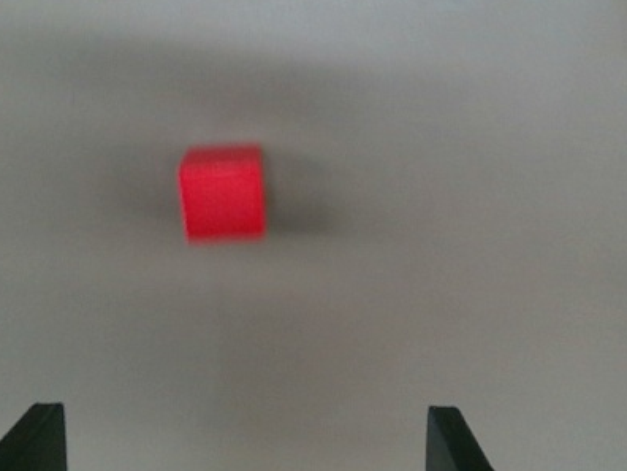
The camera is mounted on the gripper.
The red block @ (220, 176) is at a depth of 375 mm.
Measured against the claw, the red block @ (220, 176) lies left.
